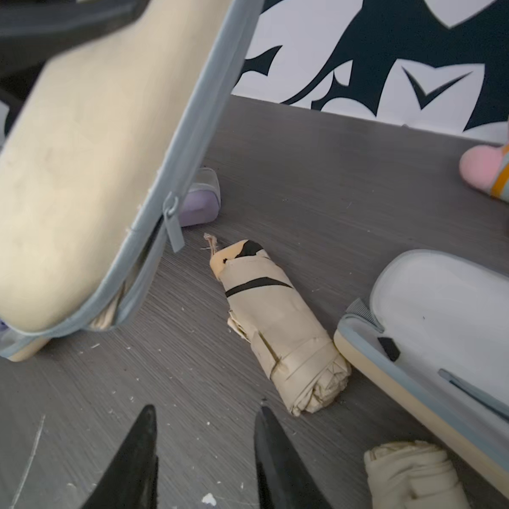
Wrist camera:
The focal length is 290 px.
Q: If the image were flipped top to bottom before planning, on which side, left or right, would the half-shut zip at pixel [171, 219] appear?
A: left
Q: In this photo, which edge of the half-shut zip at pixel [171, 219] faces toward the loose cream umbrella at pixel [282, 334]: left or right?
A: right
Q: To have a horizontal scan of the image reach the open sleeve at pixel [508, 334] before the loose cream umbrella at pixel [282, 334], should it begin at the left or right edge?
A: right
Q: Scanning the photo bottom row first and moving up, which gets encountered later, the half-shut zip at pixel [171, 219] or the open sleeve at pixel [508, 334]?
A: the half-shut zip
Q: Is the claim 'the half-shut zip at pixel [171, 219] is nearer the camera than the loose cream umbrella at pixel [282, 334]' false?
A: no
